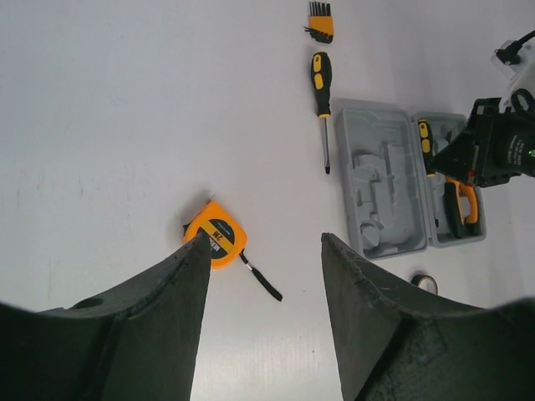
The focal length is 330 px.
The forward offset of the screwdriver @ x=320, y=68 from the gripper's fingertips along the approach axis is 31.2 centimetres.
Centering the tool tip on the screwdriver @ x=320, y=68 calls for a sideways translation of 6.8 centimetres right.
